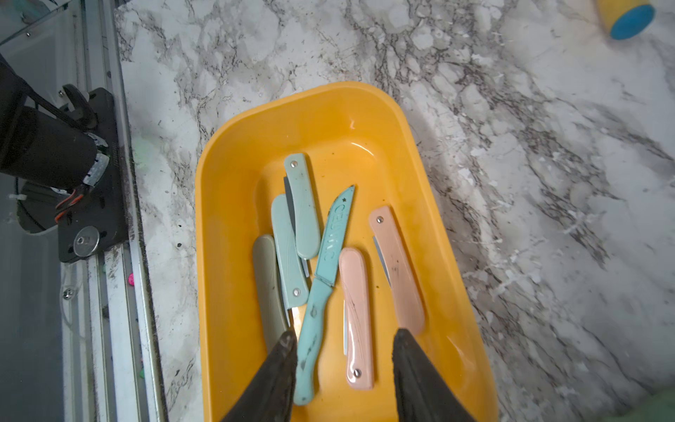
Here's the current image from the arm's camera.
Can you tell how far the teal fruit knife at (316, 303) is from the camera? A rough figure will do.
20 cm
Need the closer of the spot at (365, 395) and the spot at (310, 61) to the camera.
the spot at (365, 395)
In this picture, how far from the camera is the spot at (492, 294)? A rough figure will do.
19 cm
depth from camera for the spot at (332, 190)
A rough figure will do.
23 cm
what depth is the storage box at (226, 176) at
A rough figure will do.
21 cm
